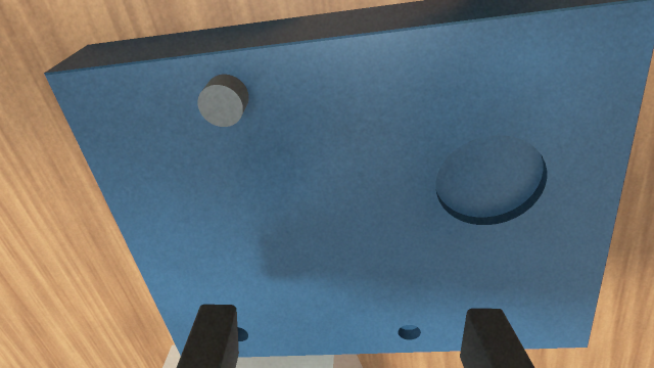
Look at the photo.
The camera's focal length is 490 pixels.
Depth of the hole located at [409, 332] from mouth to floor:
0.005m
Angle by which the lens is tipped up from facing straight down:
34 degrees
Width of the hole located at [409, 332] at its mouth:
0.008m
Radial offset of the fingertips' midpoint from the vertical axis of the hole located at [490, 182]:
0.049m
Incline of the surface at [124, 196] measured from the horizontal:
0 degrees
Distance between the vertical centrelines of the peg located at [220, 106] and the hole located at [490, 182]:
0.079m
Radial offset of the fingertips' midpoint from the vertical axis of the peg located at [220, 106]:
0.066m
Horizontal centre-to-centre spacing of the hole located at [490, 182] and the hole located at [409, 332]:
0.069m
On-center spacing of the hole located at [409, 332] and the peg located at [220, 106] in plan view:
0.108m
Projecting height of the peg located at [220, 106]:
0.007m
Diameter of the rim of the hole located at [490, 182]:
0.031m
